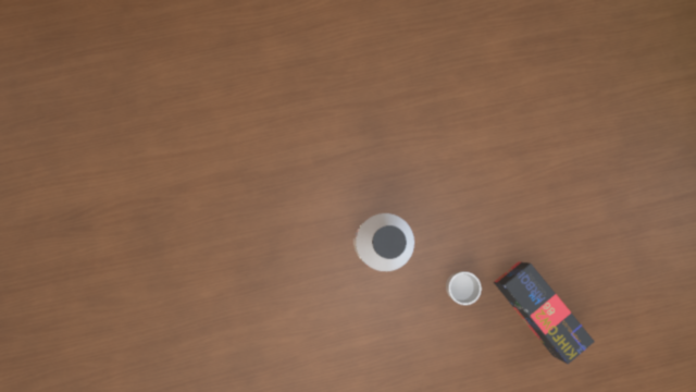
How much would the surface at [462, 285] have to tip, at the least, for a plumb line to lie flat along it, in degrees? 90 degrees
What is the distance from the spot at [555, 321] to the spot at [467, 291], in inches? 3.8 in
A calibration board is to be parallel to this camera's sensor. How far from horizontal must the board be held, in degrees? 6 degrees
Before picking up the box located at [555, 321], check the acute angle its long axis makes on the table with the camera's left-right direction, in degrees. 52 degrees
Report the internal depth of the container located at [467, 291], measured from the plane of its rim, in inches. 0.8 in
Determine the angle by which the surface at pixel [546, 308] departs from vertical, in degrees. 90 degrees
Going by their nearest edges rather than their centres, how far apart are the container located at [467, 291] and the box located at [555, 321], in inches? 0.9 in
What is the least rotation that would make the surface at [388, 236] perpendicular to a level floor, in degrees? 90 degrees
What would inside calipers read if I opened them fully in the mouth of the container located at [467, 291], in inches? 1.3 in
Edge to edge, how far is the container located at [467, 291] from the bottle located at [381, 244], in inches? 2.4 in
